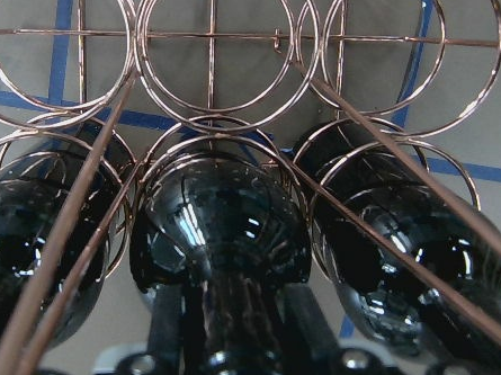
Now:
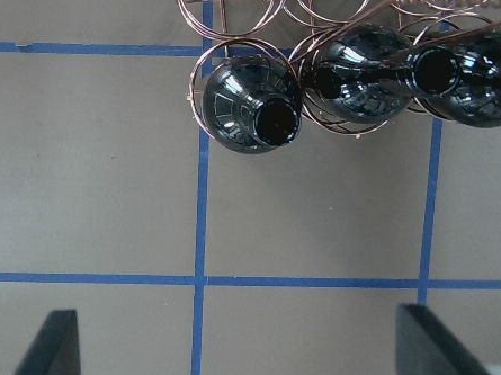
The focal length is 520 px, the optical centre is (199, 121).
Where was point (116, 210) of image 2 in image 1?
out of view
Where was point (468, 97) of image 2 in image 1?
[381, 309]
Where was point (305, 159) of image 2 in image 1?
hidden
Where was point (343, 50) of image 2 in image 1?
[184, 207]
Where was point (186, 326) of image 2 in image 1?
out of view
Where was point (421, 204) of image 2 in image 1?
hidden
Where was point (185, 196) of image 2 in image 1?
hidden
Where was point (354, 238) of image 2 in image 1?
out of view
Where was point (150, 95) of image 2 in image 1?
out of view
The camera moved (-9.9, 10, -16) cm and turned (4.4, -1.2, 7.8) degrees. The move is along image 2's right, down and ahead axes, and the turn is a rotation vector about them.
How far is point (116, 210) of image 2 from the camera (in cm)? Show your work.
Match in image 1: out of view, so can't triangulate
Estimated depth ≈ 53.9 cm
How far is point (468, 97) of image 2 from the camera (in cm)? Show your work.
Match in image 1: (381, 309)
Lens distortion: small
Without the rotation = (381, 309) rotated by (-4.4, 1.2, -7.8) degrees = (427, 329)
Parallax in y = 329 - 97 = 232 px
Pixels from centre = 329 - 121 = 208 px
Depth = (focal length × move down - pixels from centre × move ahead) / parallax = (520 × 10 - 208 × (-16)) / 232 = (5200 - (-3328)) / 232 = 8528 / 232 = 36.8 cm
